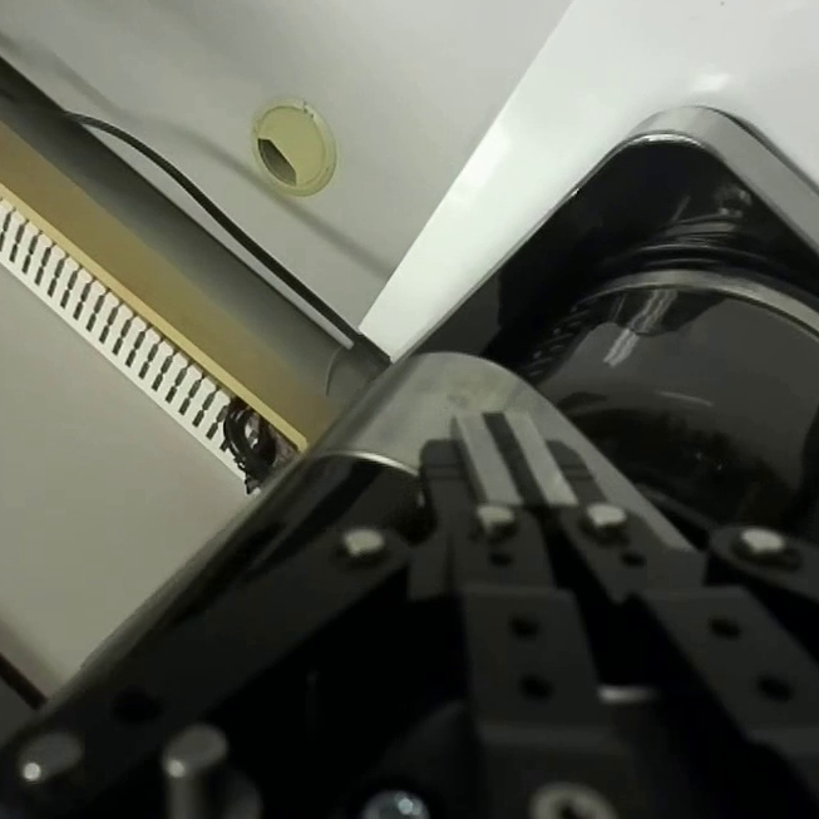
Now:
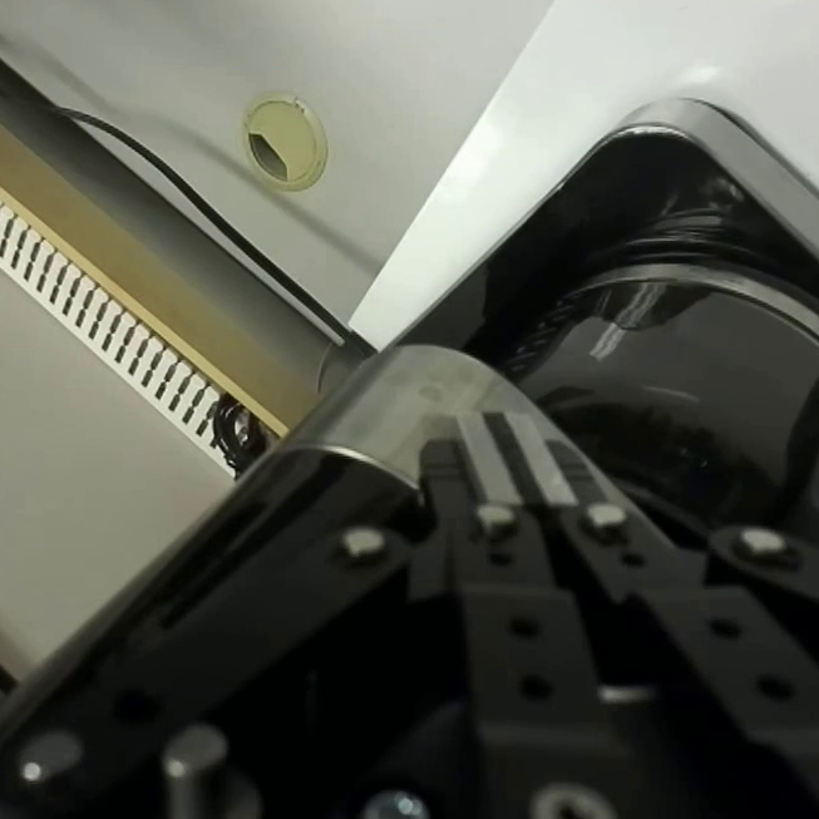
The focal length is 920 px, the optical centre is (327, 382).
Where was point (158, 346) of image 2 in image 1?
[169, 350]
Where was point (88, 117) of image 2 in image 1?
[98, 122]
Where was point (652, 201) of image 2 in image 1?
[665, 207]
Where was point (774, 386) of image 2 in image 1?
[788, 392]
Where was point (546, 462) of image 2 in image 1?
on the gripper
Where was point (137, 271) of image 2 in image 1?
[147, 276]
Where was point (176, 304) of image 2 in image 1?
[186, 308]
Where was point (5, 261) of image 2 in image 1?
[16, 265]
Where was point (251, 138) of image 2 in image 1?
[260, 143]
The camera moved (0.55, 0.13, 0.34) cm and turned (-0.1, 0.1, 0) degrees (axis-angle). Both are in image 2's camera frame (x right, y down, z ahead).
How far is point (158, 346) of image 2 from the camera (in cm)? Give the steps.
Same point in image 1: (169, 350)
Lens distortion: small
With the camera's turn undone = (169, 350) rotated by (0.1, -0.1, 0) degrees = (167, 348)
Parallax in x = 167 - 158 = 9 px, too small to triangulate
Depth ~ 61.9 cm
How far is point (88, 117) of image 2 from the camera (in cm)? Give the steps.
Same point in image 1: (98, 122)
Lens distortion: small
With the camera's turn undone = (98, 122) rotated by (0.1, -0.1, 0) degrees = (96, 120)
Parallax in x = 96 - 88 = 8 px, too small to triangulate
Depth ~ 74.4 cm
